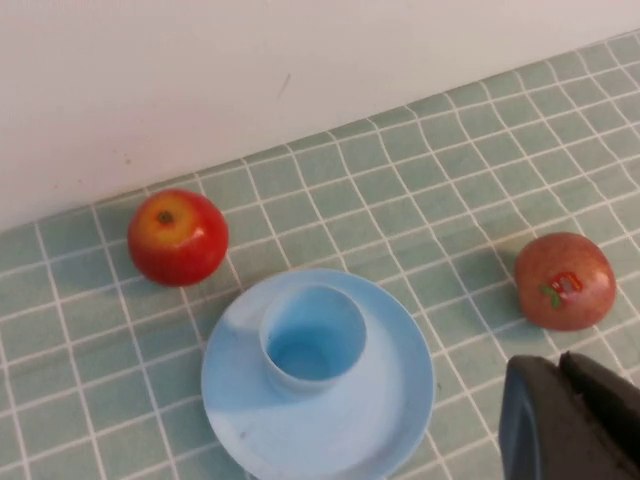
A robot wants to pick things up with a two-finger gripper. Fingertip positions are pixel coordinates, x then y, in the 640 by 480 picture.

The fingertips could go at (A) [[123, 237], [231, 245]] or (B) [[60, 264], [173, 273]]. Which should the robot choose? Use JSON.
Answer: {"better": "A", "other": "finger_hits_object"}

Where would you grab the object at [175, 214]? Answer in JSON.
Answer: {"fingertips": [[122, 247], [232, 231]]}

